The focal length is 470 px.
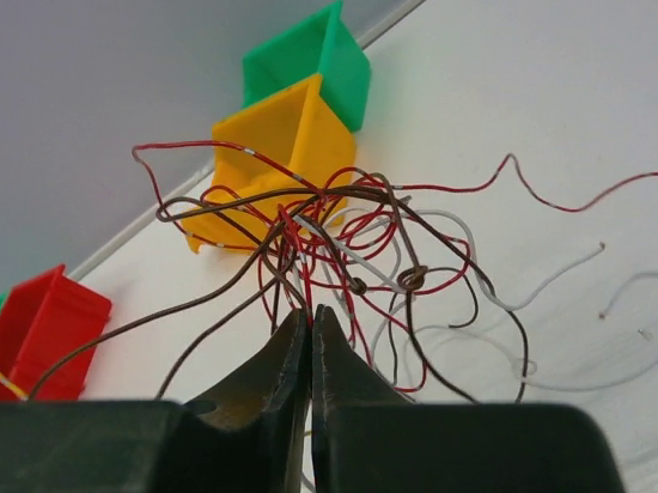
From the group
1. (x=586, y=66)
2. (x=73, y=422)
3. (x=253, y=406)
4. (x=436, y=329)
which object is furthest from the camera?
(x=586, y=66)

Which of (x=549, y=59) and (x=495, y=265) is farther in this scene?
(x=549, y=59)

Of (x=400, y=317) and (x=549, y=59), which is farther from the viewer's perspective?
(x=549, y=59)

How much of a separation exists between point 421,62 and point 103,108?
1.271 feet

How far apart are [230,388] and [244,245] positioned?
0.39 metres

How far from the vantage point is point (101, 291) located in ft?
2.06

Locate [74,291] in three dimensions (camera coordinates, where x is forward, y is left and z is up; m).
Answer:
(0.542, 0.294, -0.052)

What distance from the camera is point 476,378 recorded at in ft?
0.91

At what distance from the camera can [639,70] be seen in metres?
0.33

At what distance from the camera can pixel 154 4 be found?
527 millimetres

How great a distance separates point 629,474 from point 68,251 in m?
0.73

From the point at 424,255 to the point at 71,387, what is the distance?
1.359ft

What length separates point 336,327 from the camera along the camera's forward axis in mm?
125

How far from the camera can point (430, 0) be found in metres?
0.55

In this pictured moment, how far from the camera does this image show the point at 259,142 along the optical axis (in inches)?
19.52

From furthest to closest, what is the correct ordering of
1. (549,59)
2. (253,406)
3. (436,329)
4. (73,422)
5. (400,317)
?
(549,59) → (400,317) → (436,329) → (253,406) → (73,422)

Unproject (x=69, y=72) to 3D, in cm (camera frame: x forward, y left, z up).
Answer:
(55.0, 30.1, 20.2)

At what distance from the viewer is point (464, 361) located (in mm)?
286

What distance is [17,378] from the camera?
1.519ft

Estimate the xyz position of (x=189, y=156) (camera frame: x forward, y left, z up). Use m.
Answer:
(0.657, 0.193, 0.125)

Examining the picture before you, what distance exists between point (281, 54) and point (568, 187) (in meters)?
0.36

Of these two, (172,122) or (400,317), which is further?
(172,122)

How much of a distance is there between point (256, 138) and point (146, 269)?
0.23 meters
